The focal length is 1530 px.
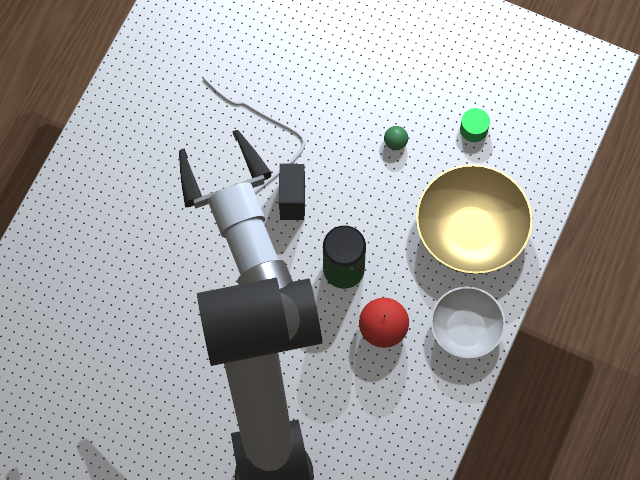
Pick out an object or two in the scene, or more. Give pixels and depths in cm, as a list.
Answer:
- bowl (474, 219): 246.6 cm

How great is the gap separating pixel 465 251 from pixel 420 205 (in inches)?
4.13

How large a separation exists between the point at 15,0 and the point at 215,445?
1.48 metres

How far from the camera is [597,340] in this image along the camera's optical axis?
3.17 m

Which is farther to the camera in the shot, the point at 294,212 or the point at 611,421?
the point at 611,421

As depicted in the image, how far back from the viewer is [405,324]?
7.729 feet

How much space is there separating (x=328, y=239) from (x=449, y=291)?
21.5 centimetres

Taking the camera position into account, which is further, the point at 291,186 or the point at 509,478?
the point at 509,478

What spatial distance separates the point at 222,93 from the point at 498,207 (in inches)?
19.43

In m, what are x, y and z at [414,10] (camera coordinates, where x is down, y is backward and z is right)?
(-0.389, -2.595, 0.160)

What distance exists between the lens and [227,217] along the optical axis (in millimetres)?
2065

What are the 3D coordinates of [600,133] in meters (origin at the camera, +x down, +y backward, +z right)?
(-0.175, -2.518, 0.461)

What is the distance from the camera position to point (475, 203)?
8.118 ft

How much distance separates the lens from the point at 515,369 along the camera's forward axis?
315.6 cm

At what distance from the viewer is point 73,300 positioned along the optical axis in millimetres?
2431

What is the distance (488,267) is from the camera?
241.8 centimetres

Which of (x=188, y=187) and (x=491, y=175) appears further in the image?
(x=491, y=175)

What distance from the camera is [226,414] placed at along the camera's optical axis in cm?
236.9
